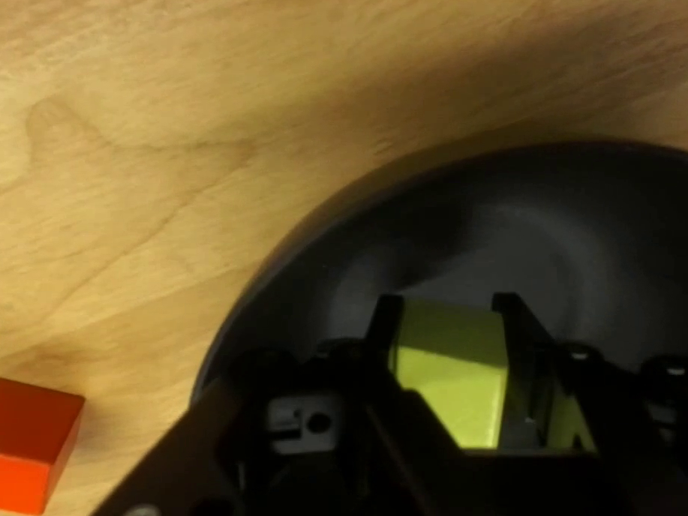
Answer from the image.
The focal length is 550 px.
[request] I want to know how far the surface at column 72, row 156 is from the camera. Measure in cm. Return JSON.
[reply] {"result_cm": 16.6}
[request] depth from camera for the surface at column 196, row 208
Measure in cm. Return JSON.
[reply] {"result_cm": 17.7}
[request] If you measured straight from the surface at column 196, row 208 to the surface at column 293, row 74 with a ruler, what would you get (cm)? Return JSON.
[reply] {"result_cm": 5.3}
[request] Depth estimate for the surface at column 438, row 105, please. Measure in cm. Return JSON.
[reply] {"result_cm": 16.6}
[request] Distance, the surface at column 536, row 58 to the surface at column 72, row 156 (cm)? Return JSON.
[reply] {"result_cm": 14.1}
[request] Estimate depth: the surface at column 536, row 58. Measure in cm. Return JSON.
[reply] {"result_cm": 16.1}
